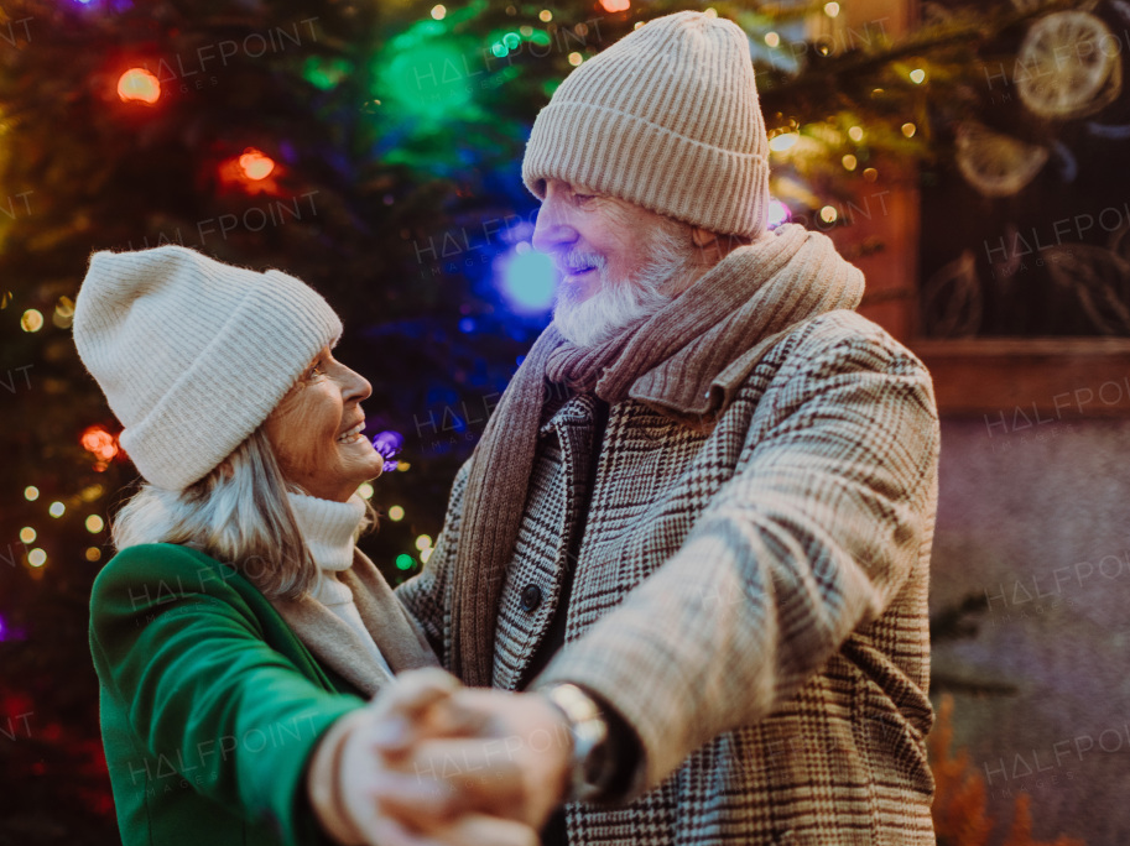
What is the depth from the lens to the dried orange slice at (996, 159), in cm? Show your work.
Edges: (955, 130), (1044, 163)
Physical size across the line of sight ≈ 29.7 cm
Apparent size = √((1044 - 955)² + (163 - 130)²) = 95 px
Focal length ≈ 1150 px
Distance = focal length · physical size / apparent size = 1150 · 29.7 / 95 = 359.5 cm
